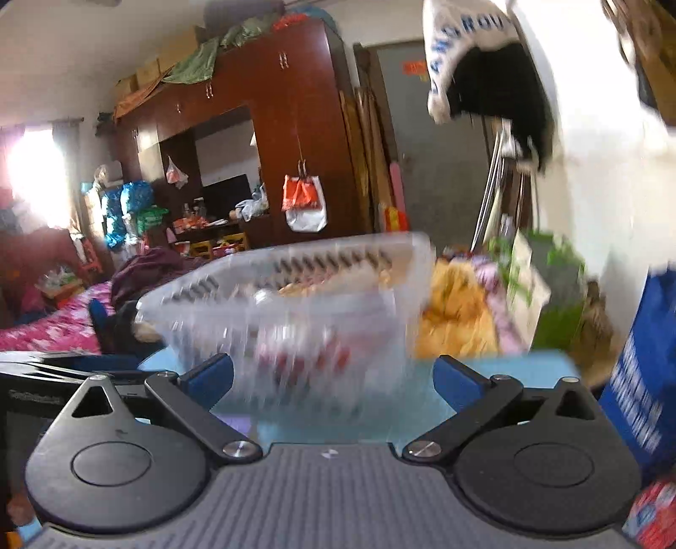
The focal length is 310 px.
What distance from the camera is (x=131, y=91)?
2.58 m

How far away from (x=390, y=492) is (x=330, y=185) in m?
2.48

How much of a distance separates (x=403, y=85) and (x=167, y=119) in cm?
232.0

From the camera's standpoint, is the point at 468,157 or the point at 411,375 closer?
the point at 411,375

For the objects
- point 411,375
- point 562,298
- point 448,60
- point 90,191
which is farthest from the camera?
point 90,191

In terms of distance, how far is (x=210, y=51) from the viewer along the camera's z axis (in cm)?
216.9

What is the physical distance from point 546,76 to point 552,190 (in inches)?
18.41

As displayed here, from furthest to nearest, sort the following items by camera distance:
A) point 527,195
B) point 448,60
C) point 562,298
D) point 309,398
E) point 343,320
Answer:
point 527,195, point 448,60, point 562,298, point 309,398, point 343,320

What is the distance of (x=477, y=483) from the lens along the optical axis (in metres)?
0.04

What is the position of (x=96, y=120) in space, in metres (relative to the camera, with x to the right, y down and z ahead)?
(-3.039, -2.060, 2.736)

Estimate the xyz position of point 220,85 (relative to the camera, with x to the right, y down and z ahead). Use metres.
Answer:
(-1.038, -1.781, 2.317)

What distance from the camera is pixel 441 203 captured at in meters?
2.48

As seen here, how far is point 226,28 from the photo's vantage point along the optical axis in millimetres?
2119

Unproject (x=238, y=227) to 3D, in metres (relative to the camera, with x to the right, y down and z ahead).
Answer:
(-0.894, -0.505, 2.806)

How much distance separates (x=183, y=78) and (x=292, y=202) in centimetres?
176.6

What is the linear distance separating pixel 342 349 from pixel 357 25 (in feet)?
10.53

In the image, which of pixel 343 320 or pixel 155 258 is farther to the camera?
pixel 155 258

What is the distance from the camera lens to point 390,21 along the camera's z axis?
214.2 cm

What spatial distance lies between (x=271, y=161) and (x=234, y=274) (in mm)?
2294

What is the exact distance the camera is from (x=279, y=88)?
220.0cm

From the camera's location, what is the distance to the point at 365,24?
222.3cm

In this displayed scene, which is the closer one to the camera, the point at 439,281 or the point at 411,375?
the point at 411,375

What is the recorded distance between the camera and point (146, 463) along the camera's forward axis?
0.04 metres
